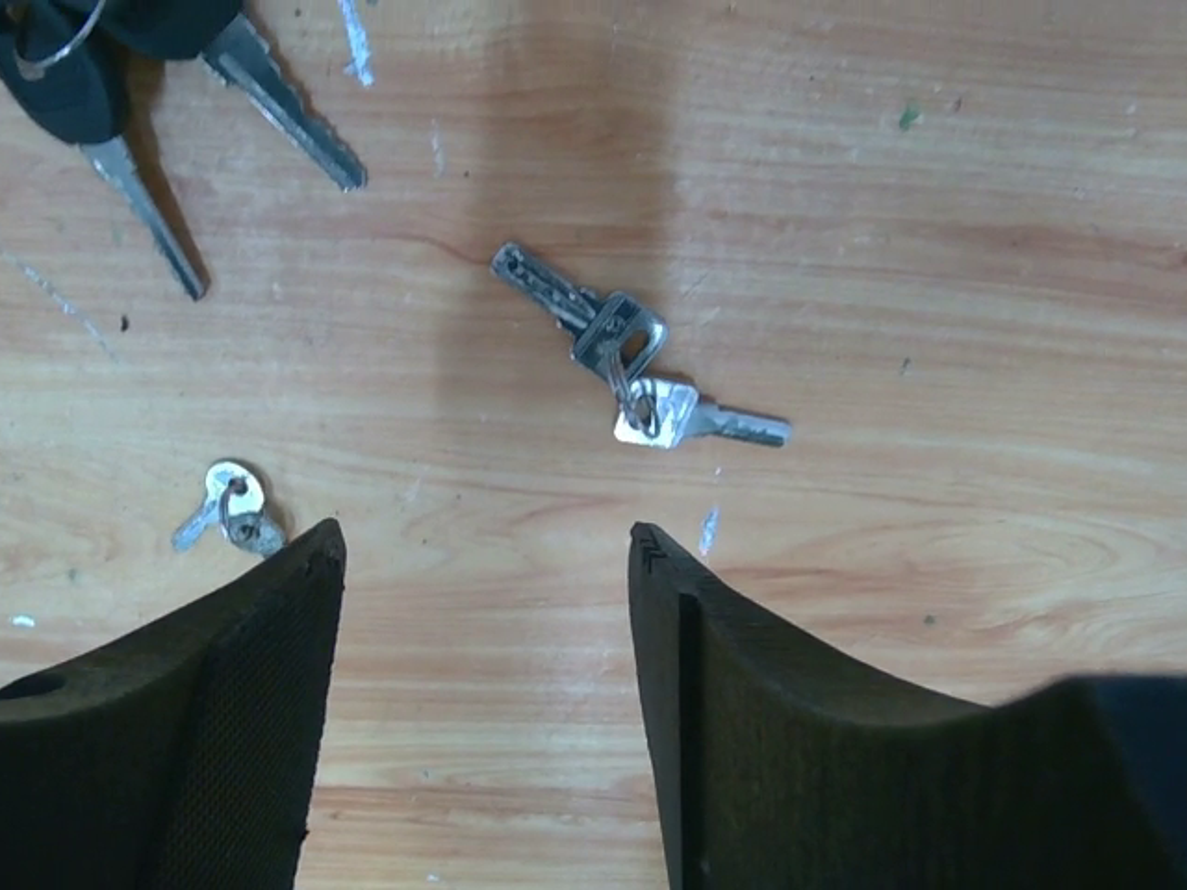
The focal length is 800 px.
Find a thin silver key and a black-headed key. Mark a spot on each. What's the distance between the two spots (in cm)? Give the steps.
Thin silver key: pixel (677, 416), depth ≈ 18.5 cm
Black-headed key: pixel (73, 101), depth ≈ 14.3 cm
Difference across the image ≈ 13.0 cm
Depth difference = 18.5 - 14.3 = 4.2 cm
Distance = sqrt(difference across the image^2 + depth difference^2) = sqrt(13.0^2 + 4.2^2) = 13.7 cm
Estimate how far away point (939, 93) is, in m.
0.152
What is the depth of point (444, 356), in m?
0.181
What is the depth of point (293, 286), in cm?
17.3
